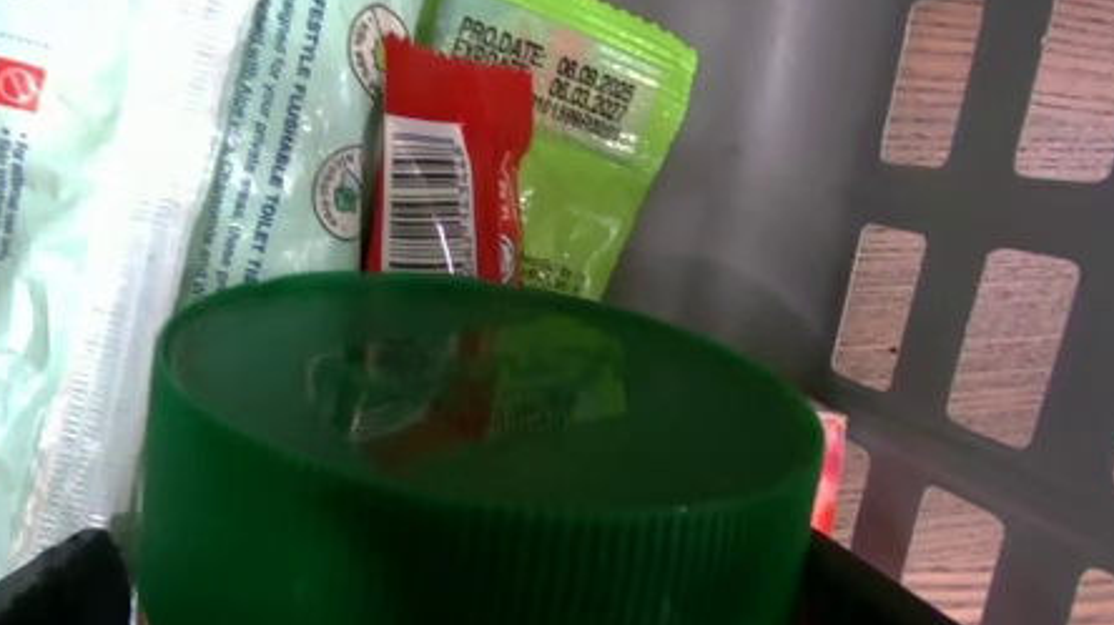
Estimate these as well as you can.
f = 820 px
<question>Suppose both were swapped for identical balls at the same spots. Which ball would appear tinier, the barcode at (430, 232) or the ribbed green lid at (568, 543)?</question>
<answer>the barcode</answer>
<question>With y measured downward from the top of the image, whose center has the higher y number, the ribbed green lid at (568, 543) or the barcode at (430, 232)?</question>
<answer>the ribbed green lid</answer>
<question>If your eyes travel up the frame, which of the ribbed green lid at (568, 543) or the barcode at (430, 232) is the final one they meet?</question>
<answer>the barcode</answer>
